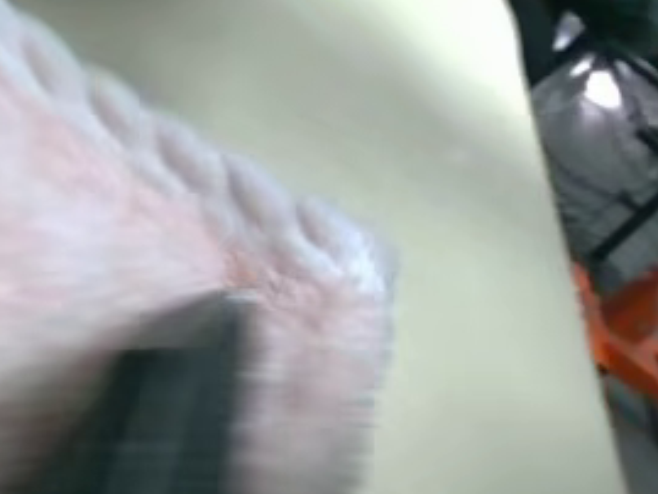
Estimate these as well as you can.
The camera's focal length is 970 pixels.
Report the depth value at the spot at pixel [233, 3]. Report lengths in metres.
0.281 m

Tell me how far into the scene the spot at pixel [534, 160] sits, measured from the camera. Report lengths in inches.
13.9 in

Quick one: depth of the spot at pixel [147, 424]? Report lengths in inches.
2.9 in

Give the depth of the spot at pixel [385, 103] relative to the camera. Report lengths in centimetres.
30.2 cm

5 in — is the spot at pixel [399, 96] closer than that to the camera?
no

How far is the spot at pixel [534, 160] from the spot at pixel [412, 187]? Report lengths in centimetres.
9.9 cm

